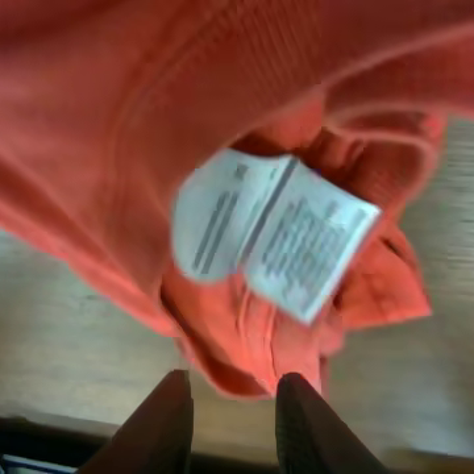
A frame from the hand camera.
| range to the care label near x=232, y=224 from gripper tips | 56 millimeters |
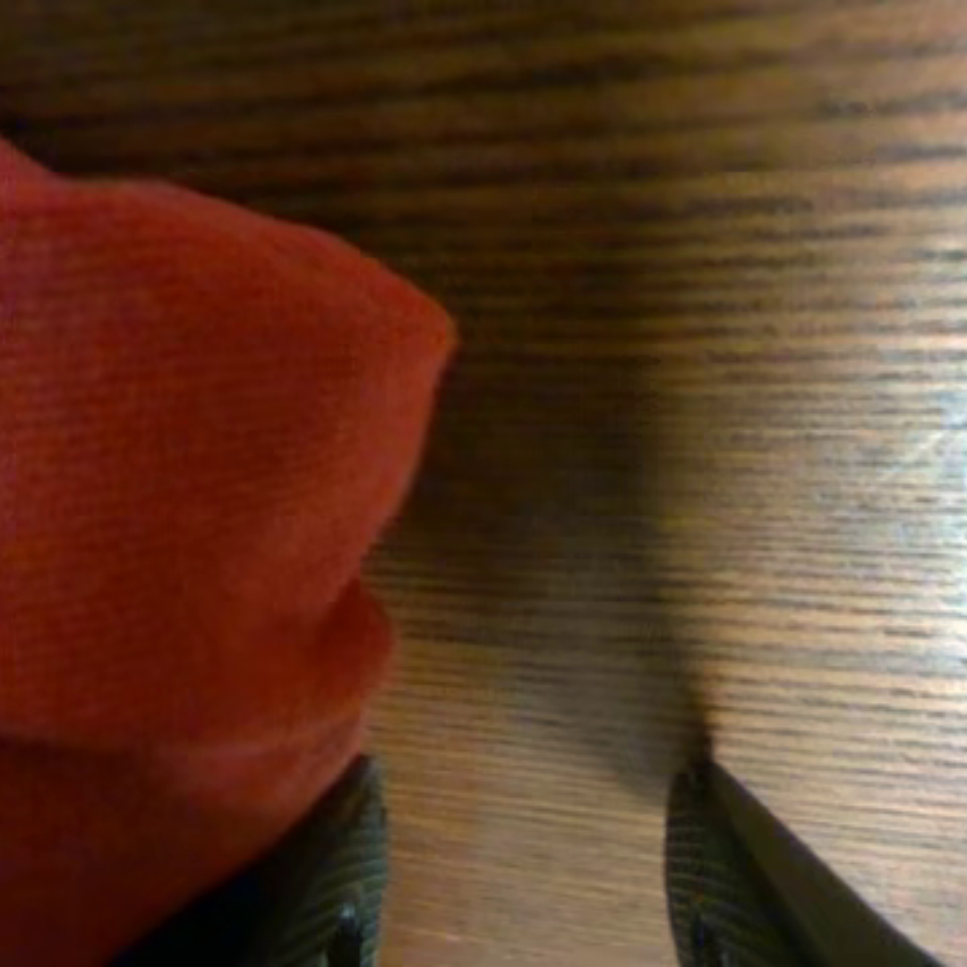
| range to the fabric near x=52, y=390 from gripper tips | 64 millimeters |
